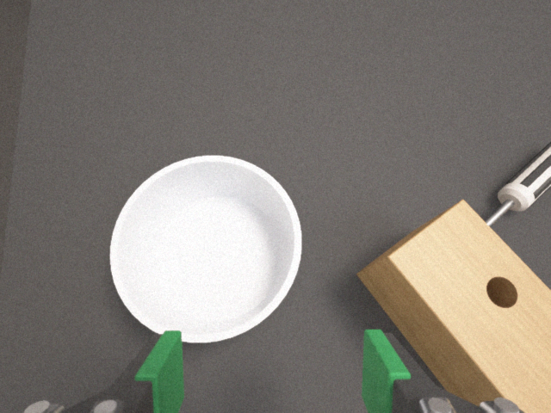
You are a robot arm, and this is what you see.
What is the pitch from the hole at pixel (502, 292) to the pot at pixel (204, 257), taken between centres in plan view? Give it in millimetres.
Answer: 156 millimetres.
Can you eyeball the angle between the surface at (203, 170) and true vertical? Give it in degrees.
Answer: 3 degrees.
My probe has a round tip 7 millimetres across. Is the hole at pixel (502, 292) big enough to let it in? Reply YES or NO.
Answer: YES.
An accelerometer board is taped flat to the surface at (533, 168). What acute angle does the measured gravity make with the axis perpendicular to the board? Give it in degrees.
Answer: 51 degrees.
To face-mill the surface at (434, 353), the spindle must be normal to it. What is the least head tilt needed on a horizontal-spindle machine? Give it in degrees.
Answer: 0 degrees.
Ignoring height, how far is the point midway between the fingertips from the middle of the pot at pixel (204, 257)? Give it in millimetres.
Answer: 70 millimetres.
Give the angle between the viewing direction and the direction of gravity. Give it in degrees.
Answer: 20 degrees.
